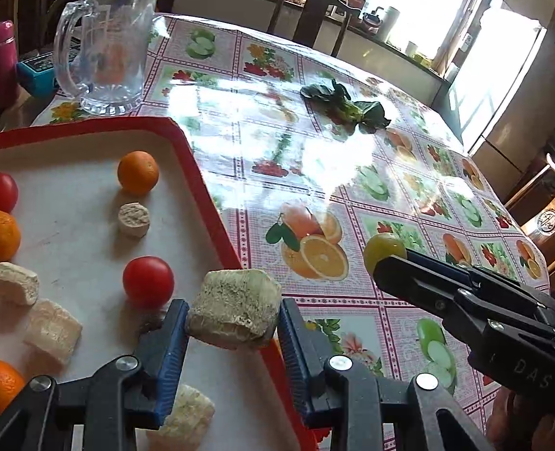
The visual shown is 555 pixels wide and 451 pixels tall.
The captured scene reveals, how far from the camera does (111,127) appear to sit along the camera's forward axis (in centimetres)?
23.4

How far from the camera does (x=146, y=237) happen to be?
0.659ft

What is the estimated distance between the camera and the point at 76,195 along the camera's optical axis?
196 mm

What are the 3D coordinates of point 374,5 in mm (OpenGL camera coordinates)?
(651, 1320, -1365)

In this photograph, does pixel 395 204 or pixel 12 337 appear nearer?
pixel 12 337

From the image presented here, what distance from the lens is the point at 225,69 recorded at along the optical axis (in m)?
0.421

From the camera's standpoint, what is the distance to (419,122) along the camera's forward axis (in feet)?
1.966

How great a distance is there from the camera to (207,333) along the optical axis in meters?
0.097

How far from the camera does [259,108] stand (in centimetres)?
39.9

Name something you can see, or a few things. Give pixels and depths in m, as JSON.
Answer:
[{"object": "translucent-looking block", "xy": [52, 332], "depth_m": 0.113}, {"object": "red tray", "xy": [153, 144], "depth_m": 0.259}]

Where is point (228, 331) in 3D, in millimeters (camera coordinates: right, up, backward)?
(-16, -37, -96)

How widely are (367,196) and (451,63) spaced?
6.344ft

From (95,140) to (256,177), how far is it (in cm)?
16.3

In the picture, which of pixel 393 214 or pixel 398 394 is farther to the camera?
pixel 393 214

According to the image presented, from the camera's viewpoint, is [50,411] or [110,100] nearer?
[50,411]

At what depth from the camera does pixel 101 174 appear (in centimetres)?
21.8

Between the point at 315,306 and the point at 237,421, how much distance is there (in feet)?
0.345

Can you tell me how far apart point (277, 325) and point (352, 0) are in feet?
6.151
